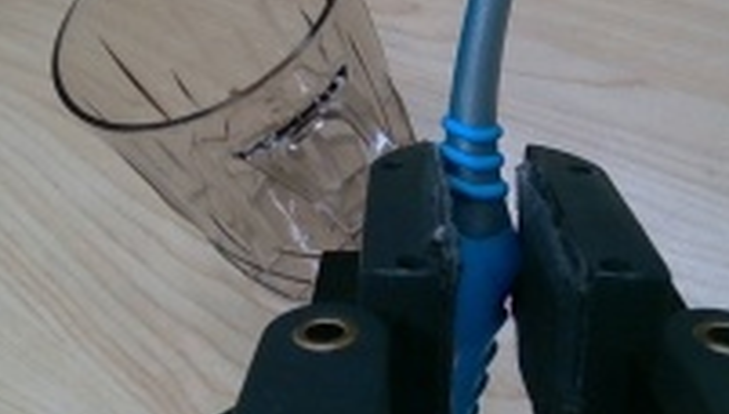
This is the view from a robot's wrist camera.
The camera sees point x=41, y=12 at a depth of 40 cm.
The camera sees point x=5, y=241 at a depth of 32 cm.
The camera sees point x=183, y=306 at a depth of 27 cm.
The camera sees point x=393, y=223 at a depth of 9 cm.
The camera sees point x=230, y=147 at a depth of 18 cm.
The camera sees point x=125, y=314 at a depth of 28 cm.
